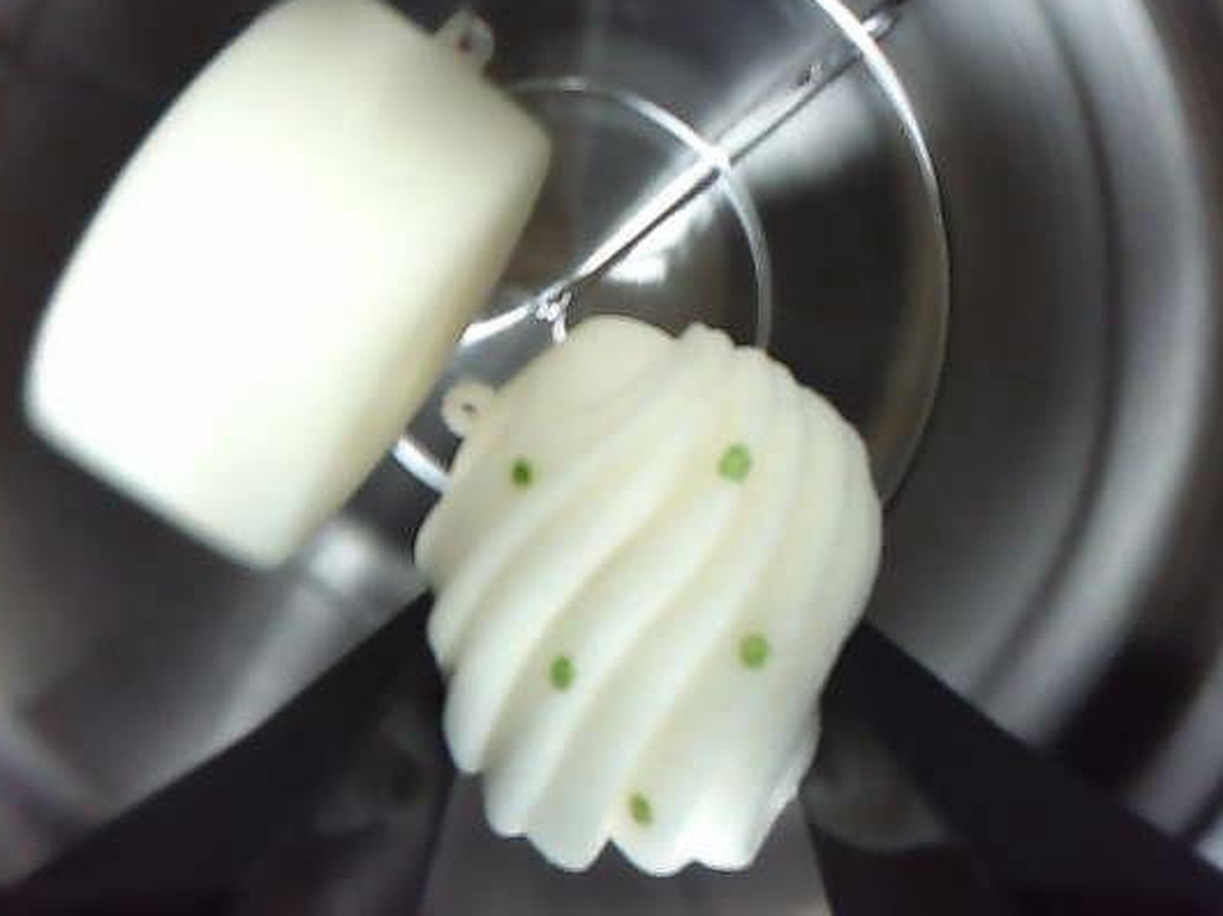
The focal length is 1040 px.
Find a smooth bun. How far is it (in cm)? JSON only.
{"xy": [276, 362], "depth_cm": 10.3}
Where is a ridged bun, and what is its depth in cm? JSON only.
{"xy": [648, 607], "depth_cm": 9.6}
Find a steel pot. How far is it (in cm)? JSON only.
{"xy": [1157, 267], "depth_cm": 12.0}
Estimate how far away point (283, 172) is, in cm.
10.1
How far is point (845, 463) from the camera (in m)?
0.11
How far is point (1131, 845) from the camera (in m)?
0.07
